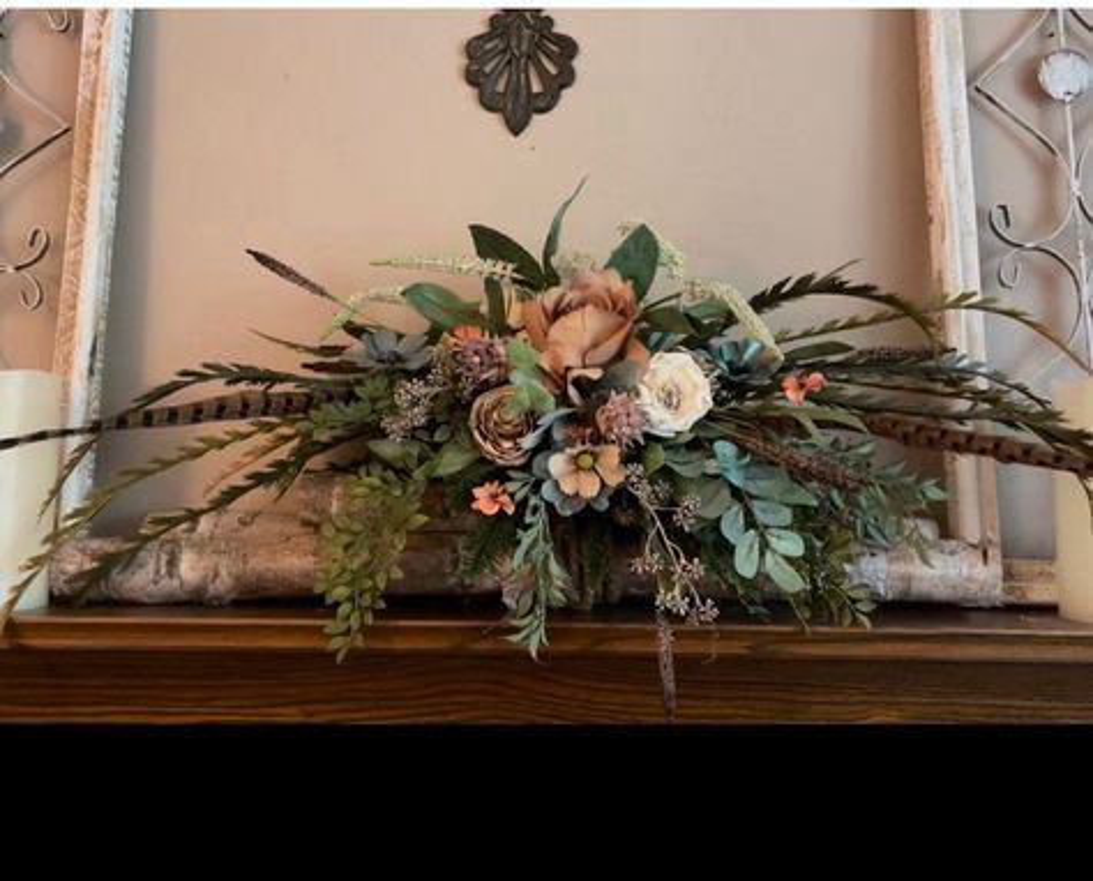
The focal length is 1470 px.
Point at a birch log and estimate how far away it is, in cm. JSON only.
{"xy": [425, 559], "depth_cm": 146.7}
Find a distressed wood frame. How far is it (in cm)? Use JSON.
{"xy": [962, 277], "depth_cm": 155.6}
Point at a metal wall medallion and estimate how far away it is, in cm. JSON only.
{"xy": [519, 65], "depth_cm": 161.5}
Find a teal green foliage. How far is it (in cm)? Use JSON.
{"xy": [365, 550], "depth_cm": 132.1}
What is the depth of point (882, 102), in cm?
162.5
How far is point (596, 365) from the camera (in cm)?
134.3
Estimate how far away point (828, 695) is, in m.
1.370
